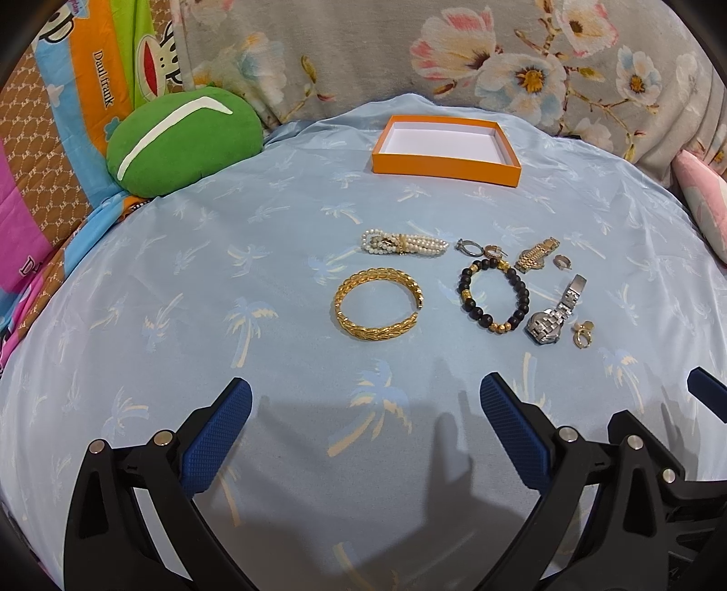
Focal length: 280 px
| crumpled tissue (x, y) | can't see any crumpled tissue |
